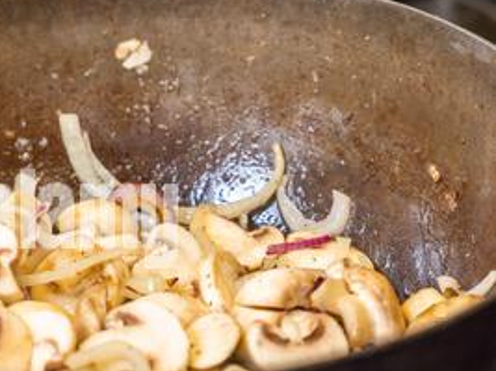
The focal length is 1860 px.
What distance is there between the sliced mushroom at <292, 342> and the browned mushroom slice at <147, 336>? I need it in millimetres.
53
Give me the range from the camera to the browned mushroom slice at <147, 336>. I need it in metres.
0.682
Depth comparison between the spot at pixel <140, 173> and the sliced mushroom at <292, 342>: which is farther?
spot at pixel <140, 173>
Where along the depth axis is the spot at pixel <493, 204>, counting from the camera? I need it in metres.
0.732
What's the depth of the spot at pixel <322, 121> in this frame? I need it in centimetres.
80.3
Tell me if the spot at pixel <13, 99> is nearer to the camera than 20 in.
no
